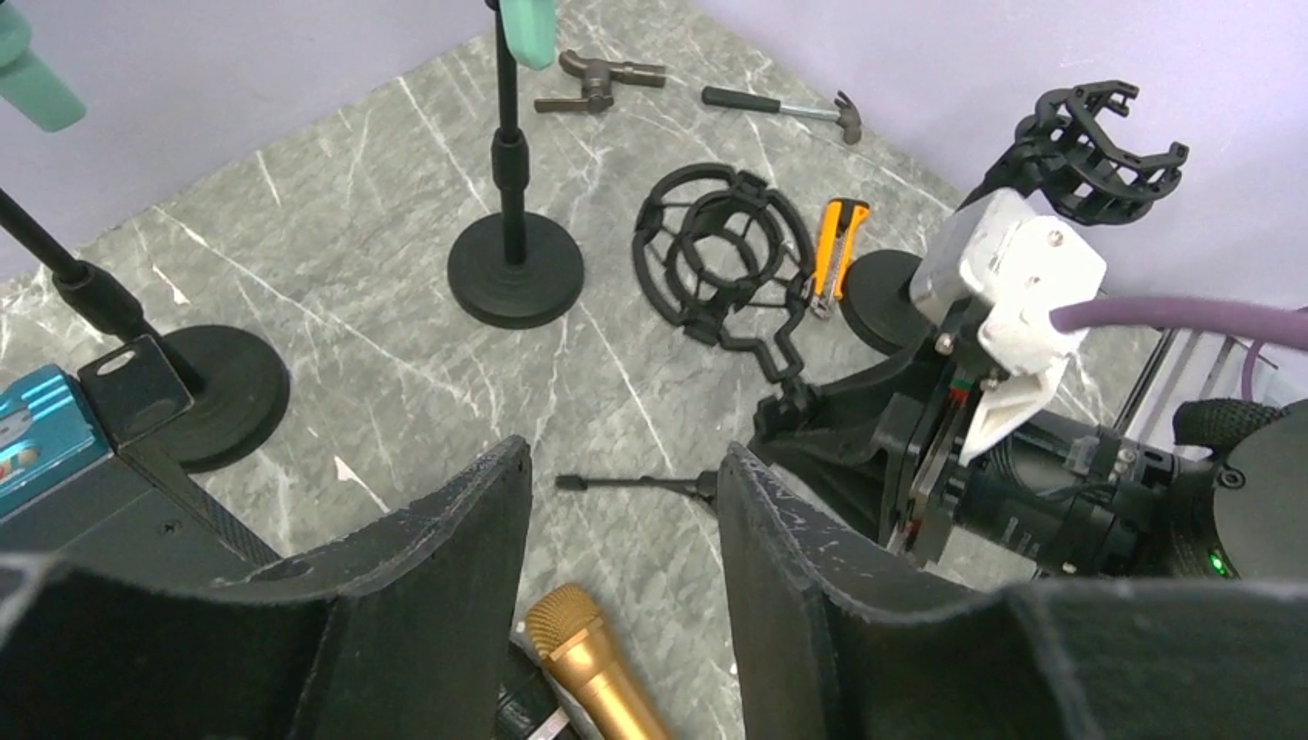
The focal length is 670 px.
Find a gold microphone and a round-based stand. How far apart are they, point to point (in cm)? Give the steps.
Gold microphone: pixel (569, 632), depth ≈ 39.0 cm
Round-based stand: pixel (515, 296), depth ≈ 52.3 cm
Difference in the image plane ≈ 22.0 cm
Depth difference = 52.3 - 39.0 = 13.3 cm
Straight-line distance = √(difference in the image plane² + depth difference²) = √(22.0² + 13.3²) = 25.7 cm
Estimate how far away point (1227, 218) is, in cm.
57.3
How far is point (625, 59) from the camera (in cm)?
69.3
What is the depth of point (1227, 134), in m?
0.534
